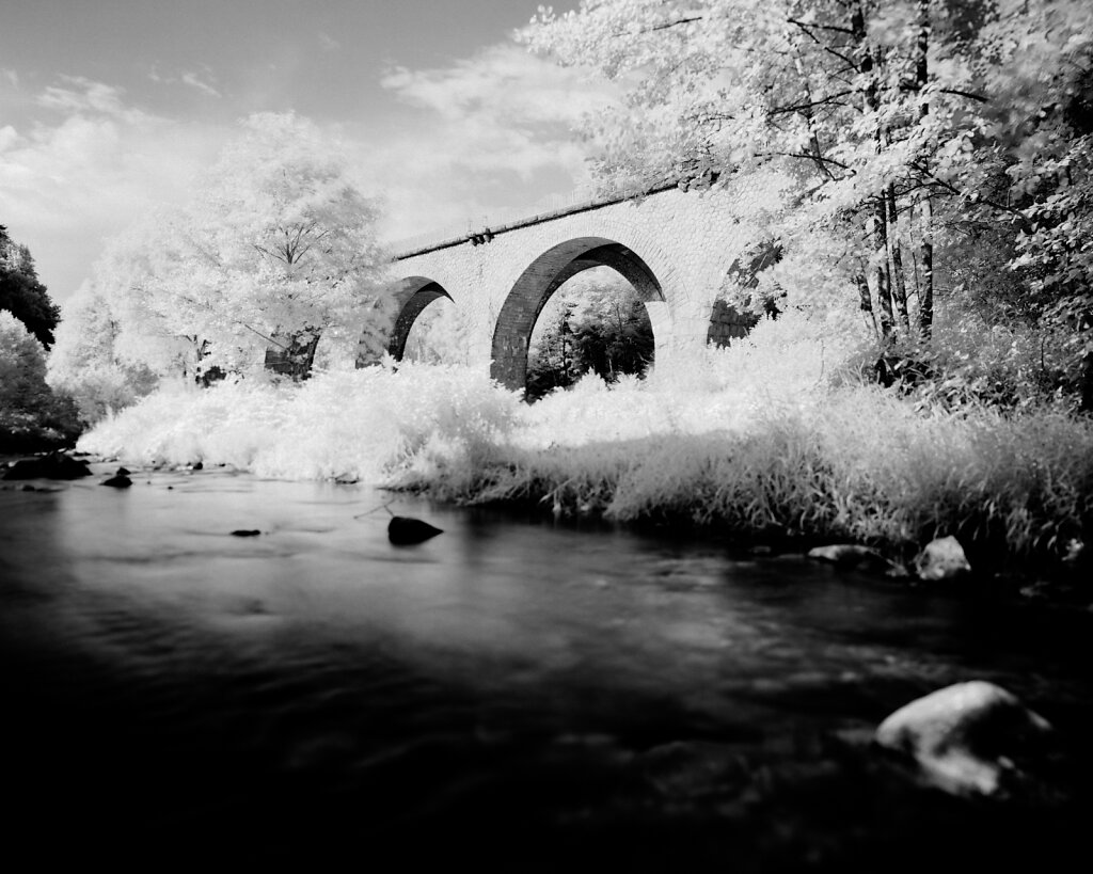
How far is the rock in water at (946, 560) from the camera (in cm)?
362.9
